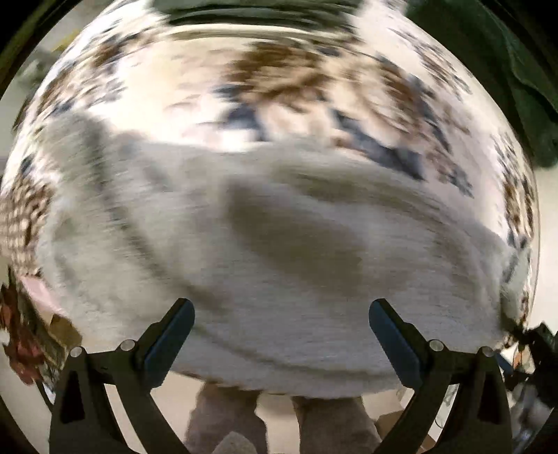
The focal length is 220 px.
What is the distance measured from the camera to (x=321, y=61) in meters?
0.23

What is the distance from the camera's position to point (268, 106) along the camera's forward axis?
218 millimetres

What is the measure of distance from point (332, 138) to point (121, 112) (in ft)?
1.06

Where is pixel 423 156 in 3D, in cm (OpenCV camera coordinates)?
(21.4, -12.0, 25.3)

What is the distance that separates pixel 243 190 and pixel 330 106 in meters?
0.16

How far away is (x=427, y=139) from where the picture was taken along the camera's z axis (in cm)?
25.1

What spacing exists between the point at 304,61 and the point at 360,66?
9.2 centimetres

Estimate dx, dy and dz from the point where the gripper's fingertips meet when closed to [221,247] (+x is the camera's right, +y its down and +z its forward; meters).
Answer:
(-0.059, -0.023, 0.072)

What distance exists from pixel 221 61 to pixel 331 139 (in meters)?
0.21

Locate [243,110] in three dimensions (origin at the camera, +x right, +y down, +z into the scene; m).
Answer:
(-0.046, -0.150, 0.221)

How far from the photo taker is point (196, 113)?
8.72 inches

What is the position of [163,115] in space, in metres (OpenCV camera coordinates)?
(-0.161, -0.163, 0.220)

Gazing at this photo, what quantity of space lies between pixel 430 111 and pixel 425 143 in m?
0.07

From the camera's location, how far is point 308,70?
22.9cm

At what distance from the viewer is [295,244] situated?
0.21m

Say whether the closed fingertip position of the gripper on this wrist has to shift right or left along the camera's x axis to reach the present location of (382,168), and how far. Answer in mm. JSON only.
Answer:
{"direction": "right", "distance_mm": 129}

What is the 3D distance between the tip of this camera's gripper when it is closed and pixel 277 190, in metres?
0.11

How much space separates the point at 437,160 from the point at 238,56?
34.7 cm

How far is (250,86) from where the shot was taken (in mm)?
222

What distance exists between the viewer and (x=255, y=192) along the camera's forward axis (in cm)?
21.0

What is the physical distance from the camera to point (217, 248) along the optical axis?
0.20 m
